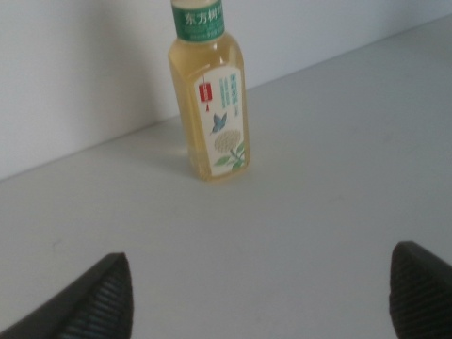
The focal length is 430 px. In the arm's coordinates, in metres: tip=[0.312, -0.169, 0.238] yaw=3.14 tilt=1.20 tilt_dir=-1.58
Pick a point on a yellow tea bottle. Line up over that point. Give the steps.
Yellow tea bottle: pixel (205, 56)
Spot straight below the gripper: below the image
Gap right in the image ≈ -0.039 m
Gap up in the image ≈ 0.260 m
Image right, in the arm's axes = (cos(yaw), sin(yaw)) = (cos(3.14), sin(3.14)) = (-1.000, 0.002)
Image up, in the arm's axes = (-sin(yaw), cos(yaw)) = (-0.002, -1.000)
Move = gap right × image right + gap up × image up = -0.039 × (-1.000, 0.002) + 0.260 × (-0.002, -1.000) = (0.038, -0.260) m
New position = tip + move = (0.312, -0.169) + (0.038, -0.260) = (0.350, -0.429) m
Distance to move = √(0.038² + (-0.260)²) = 0.263 m
Lined up before the move (within 0.02 m)? 0.263 ≥ 0.02, so no
